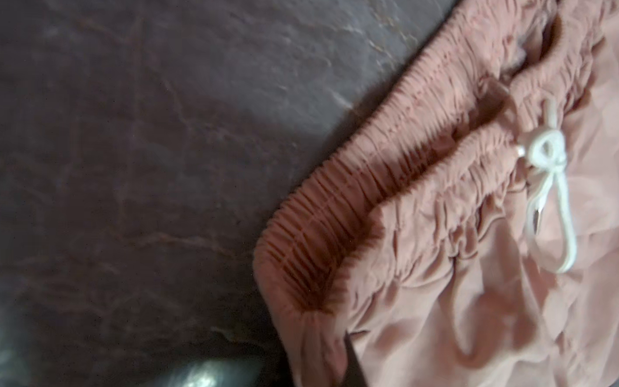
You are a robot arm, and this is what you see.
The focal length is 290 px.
- Range to the spot at (121, 275)?
- Estimated at 7.6 cm.
- How distant is the spot at (331, 386) from the spot at (260, 373)?
- Best guess: 4.1 cm.
- Find the depth of the spot at (471, 65).
- Roughly 12.2 cm from the viewpoint.
- Estimate the real-world distance between the spot at (121, 275) and the spot at (287, 242).
- It comes to 4.4 cm.
- Depth reading at the spot at (287, 242)?
- Estimated at 9.6 cm.
- Is the spot at (331, 386) nearer to the camera than the spot at (260, 373), or the other way round?
- That would be the spot at (331, 386).
- How far does the camera sit from the spot at (72, 74)?
- I'd estimate 6.3 cm.
- How far from the camera would you say the spot at (487, 363) is?
- Close to 12.5 cm.
